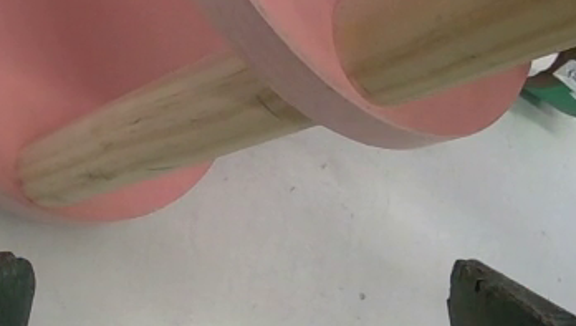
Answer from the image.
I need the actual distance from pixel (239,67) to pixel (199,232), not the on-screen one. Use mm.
around 196 millimetres
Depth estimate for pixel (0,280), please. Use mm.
around 130 millimetres
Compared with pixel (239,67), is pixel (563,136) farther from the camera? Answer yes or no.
yes
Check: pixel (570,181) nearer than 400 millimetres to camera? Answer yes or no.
no
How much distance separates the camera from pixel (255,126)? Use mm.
around 193 millimetres
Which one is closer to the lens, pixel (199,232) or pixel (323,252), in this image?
pixel (199,232)
